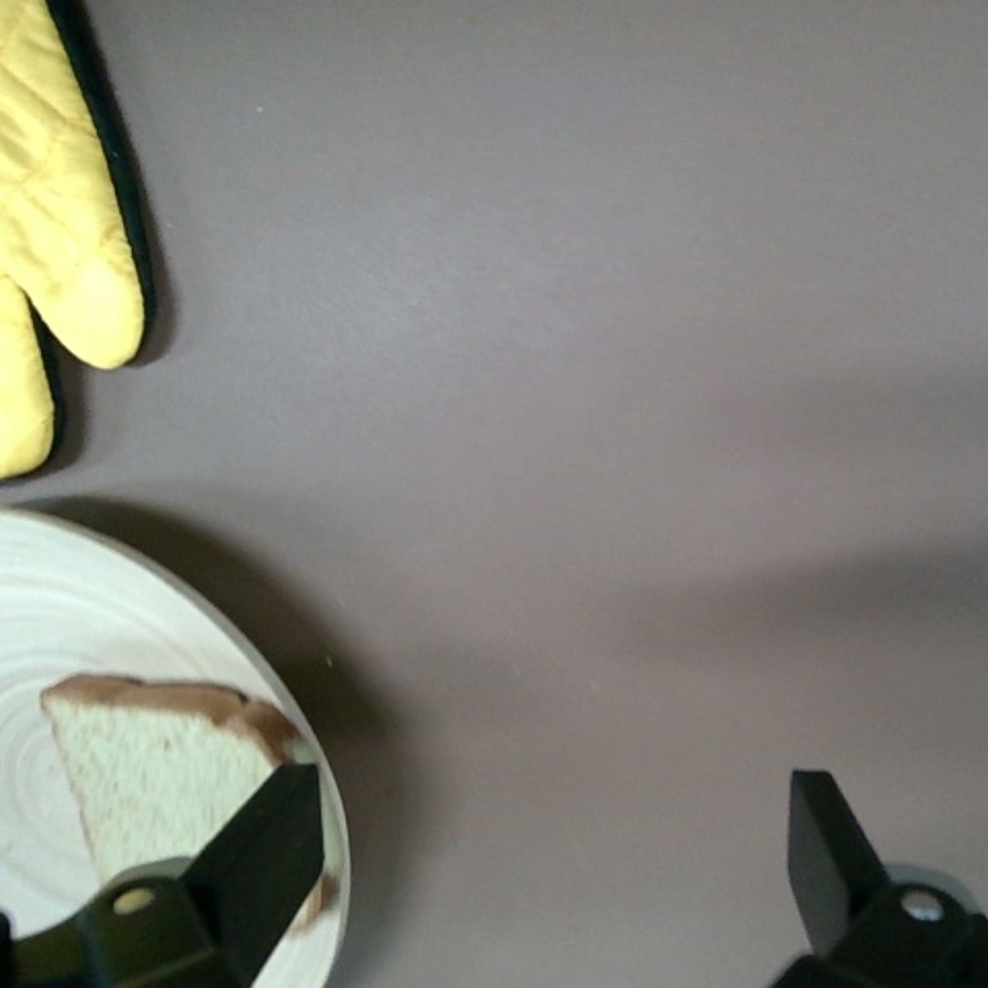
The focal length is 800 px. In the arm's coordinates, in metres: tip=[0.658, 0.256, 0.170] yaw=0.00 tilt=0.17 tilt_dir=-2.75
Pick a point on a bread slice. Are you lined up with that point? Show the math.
Bread slice: at (163, 760)
Where the gripper would land: (650, 568)
Offset right in the picture ~ -0.200 m
Offset up in the picture ~ -0.077 m
Picture right, in the arm's axes = (cos(yaw), sin(yaw)) = (cos(0.00), sin(0.00)) = (1.000, 0.000)
Picture up, in the arm's axes = (-sin(yaw), cos(yaw)) = (0.000, 1.000)
Move = offset right * picture right + offset up * picture up = -0.200 * (1.000, 0.000) + (-0.077) * (0.000, 1.000) = (-0.200, -0.077) m
Goal = tip + move = (0.658, 0.256) + (-0.200, -0.077) = (0.458, 0.179) m
Length of the move = sqrt((-0.200)**2 + (-0.077)**2) = 0.214 m
Lined up (within 0.02 m)? 0.214 >= 0.02, so no
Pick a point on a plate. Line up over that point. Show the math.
Plate: at (54, 602)
Where the gripper would land: (650, 568)
Offset right in the picture ~ -0.261 m
Offset up in the picture ~ -0.016 m
Picture right, in the arm's axes = (cos(yaw), sin(yaw)) = (cos(0.00), sin(0.00)) = (1.000, 0.000)
Picture up, in the arm's axes = (-sin(yaw), cos(yaw)) = (0.000, 1.000)
Move = offset right * picture right + offset up * picture up = -0.261 * (1.000, 0.000) + (-0.016) * (0.000, 1.000) = (-0.261, -0.016) m
Goal = tip + move = (0.658, 0.256) + (-0.261, -0.016) = (0.397, 0.240) m
Length of the move = sqrt((-0.261)**2 + (-0.016)**2) = 0.261 m
Lined up to begin with (within 0.02 m)? 0.261 >= 0.02, so no
